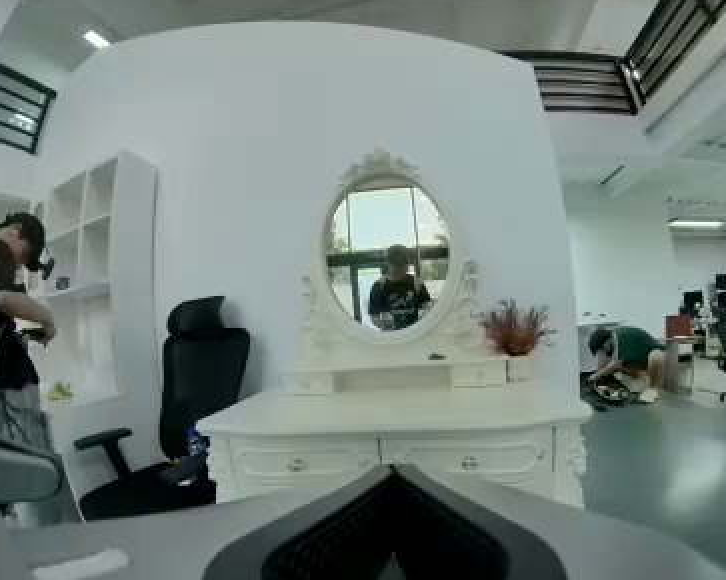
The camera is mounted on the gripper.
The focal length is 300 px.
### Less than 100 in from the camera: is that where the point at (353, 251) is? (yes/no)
yes

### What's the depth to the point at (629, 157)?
88.2 in

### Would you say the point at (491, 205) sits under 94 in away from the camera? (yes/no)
yes

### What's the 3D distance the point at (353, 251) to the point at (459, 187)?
18.1 in

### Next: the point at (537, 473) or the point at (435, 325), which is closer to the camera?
the point at (537, 473)

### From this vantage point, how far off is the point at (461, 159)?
42.0 in

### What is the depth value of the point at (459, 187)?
41.7 in

